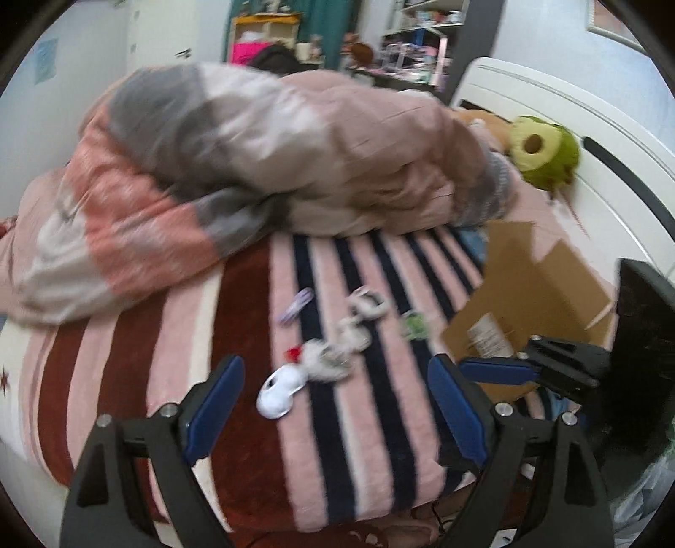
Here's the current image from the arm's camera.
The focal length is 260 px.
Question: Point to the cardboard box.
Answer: column 536, row 295

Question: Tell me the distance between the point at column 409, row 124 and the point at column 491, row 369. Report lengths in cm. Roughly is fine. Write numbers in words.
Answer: thirty-six centimetres

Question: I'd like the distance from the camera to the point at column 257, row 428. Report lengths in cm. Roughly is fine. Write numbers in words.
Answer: twenty-two centimetres

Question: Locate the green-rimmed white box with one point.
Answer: not in frame

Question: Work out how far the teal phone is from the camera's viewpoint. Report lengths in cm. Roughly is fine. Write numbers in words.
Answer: no teal phone in view

